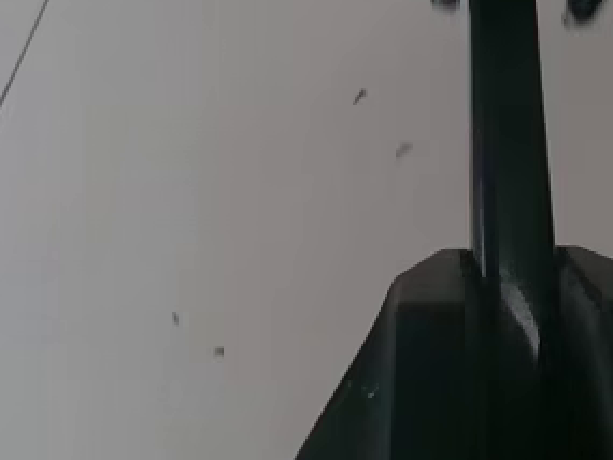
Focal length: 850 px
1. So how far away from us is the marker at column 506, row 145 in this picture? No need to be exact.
It's about 10 cm away.
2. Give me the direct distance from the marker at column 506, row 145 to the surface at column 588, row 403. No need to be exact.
roughly 4 cm
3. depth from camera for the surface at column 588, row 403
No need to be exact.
Estimated at 7 cm.
